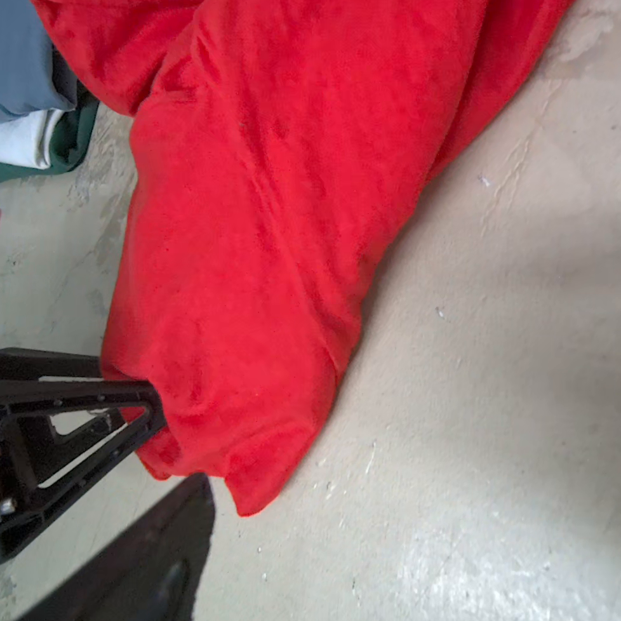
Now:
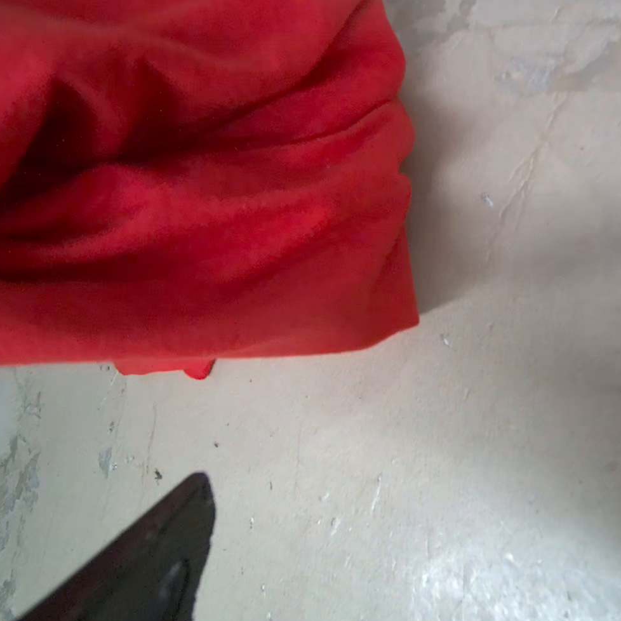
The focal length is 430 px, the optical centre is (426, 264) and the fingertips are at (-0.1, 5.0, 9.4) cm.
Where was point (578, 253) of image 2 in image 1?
[567, 229]
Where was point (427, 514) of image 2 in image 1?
[418, 476]
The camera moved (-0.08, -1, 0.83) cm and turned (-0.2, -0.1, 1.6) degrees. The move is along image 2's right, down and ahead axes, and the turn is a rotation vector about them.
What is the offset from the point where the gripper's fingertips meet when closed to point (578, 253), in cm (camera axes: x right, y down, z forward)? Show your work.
In image 1: (567, 229)
Lens distortion: small
Corrected for the turn = (567, 229) rotated by (0.2, 0.1, -1.6) degrees = (567, 224)
Parallax in y = 224 - 253 = -29 px
Pixels from centre = 224 - 264 = -40 px
Depth = (focal length · move down - pixels from centre · move ahead) / parallax = (430 · (-1) - (-40) · 0.83) / (-29) = (-430 - (-33.2)) / (-29) = -396.8 / (-29) = 13.7 cm
Right of the camera = (x - centre x) · depth / focal length = (578 - 426) · 13.7 / 430 = 4.8 cm
Down from the camera = (y - centre y) · depth / focal length = (253 - 264) · 13.7 / 430 = -0.4 cm
From the fingertips = (right, down, depth) - fingertips = (4.8, -0.4, 13.7) - (-0.1, 5.0, 9.4) = (4.9, -5.4, 4.3) cm
Between the fingers? no
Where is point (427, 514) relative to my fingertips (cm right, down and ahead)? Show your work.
In image 1: (418, 476)
Lens distortion: small
Corrected for the turn = (418, 476) rotated by (0.2, 0.1, -1.6) degrees = (425, 474)
Parallax in y = 474 - 514 = -40 px
Pixels from centre = 474 - 264 = 210 px
Depth = (focal length · move down - pixels from centre · move ahead) / parallax = (430 · (-1) - 210 · 0.83) / (-40) = (-430 - 174.3) / (-40) = -604.3 / (-40) = 15.1 cm
Right of the camera ≈ 0.0 cm
Down from the camera ≈ 8.3 cm
From the fingertips = (right, down, depth) - fingertips = (0.0, 8.3, 15.1) - (-0.1, 5.0, 9.4) = (0.1, 3.3, 5.7) cm
Between the fingers? no
